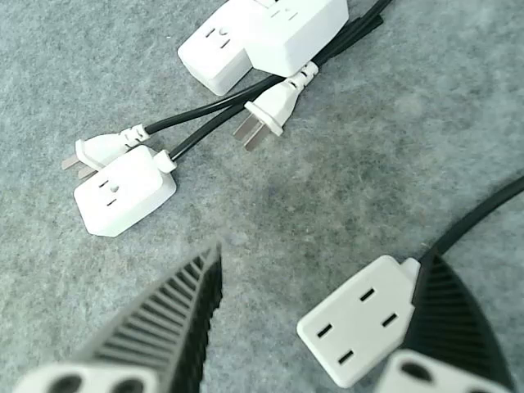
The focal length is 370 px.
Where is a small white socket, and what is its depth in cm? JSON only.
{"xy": [125, 191], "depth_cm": 18.7}
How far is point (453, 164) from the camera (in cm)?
16.1
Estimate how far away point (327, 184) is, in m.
0.175
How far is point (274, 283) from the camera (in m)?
0.172
